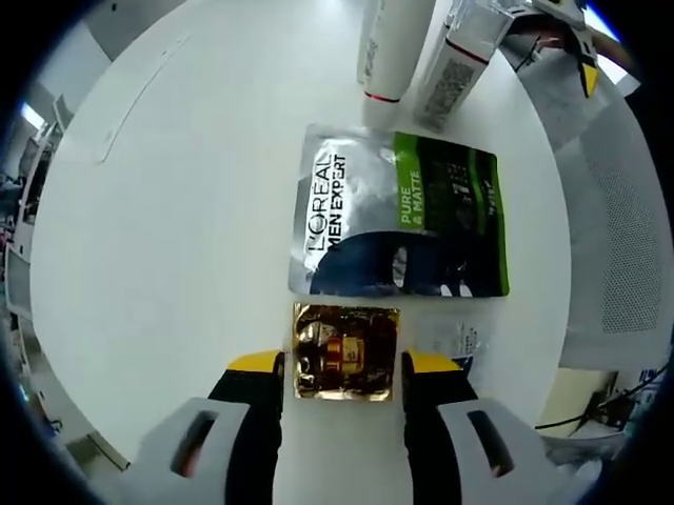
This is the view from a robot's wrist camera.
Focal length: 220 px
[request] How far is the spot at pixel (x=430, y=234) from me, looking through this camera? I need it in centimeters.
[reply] 13.4
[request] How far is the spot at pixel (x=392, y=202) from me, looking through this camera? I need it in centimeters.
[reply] 13.6
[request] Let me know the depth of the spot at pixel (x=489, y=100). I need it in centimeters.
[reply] 16.3
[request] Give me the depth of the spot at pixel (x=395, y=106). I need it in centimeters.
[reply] 12.1
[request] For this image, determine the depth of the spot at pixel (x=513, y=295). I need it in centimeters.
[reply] 13.5
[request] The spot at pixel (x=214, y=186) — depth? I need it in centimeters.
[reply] 13.6
